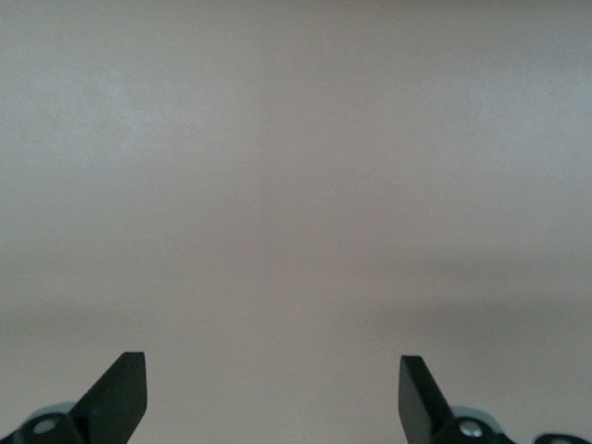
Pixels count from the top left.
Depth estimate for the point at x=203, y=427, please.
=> Around 62.0 cm
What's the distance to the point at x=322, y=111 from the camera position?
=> Around 56.3 cm
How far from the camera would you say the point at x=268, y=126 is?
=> Around 56.6 cm
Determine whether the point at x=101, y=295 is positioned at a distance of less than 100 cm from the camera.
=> Yes
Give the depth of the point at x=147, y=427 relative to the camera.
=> Around 62.2 cm
